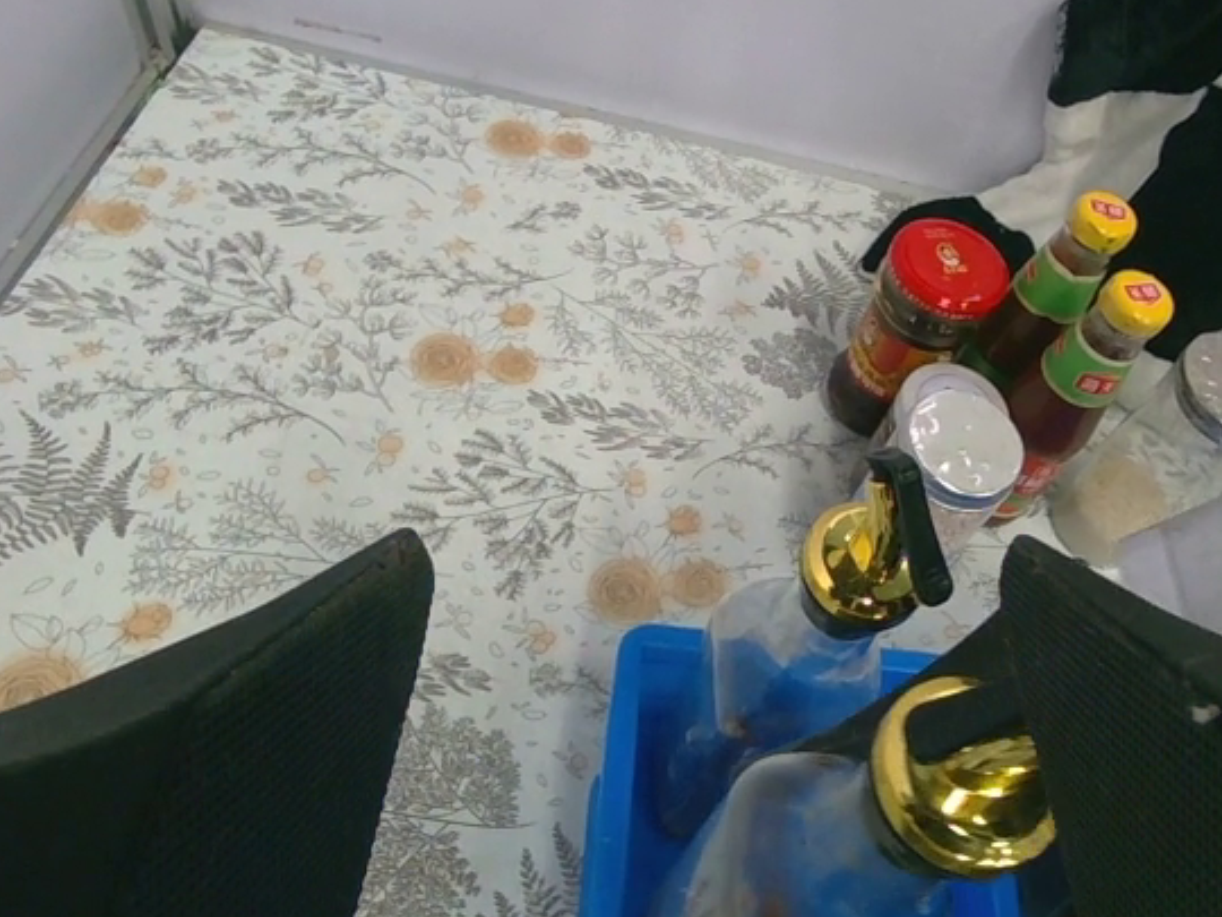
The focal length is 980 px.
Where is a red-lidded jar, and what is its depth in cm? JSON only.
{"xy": [944, 272], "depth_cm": 51.3}
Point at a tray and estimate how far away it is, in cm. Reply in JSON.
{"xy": [652, 687], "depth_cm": 43.3}
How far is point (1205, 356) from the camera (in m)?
0.49
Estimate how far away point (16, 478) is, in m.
0.49
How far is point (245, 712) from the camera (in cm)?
9.1
